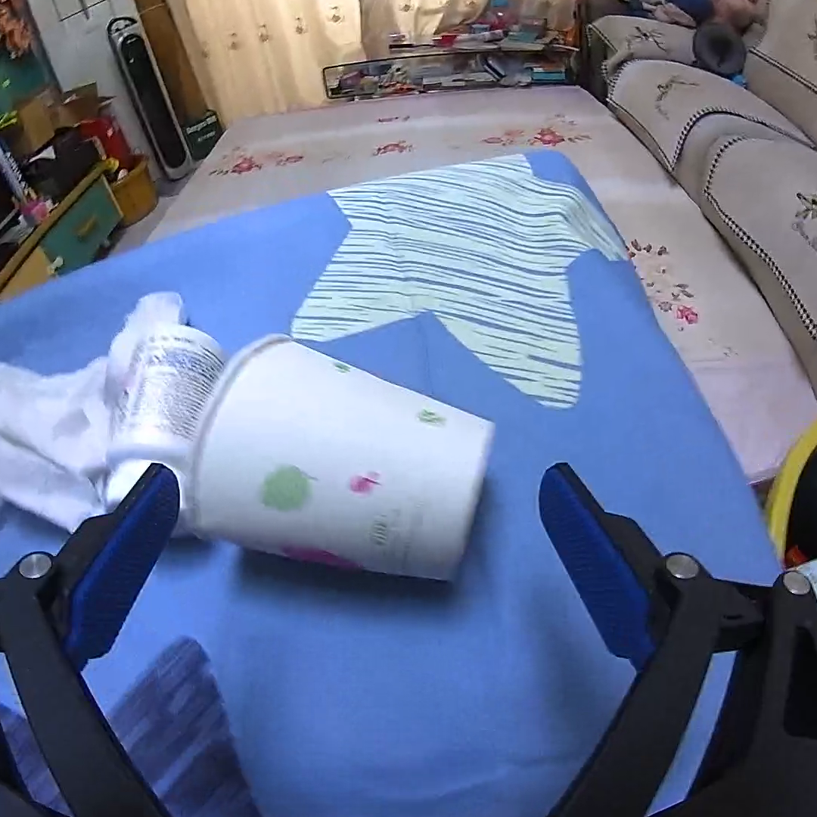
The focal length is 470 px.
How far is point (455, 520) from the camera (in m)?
0.120
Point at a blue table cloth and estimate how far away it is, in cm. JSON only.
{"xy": [363, 666], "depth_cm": 13.0}
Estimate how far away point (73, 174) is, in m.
1.643
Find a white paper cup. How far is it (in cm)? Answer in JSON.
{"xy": [348, 476], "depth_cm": 12.7}
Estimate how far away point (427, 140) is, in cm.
160.1
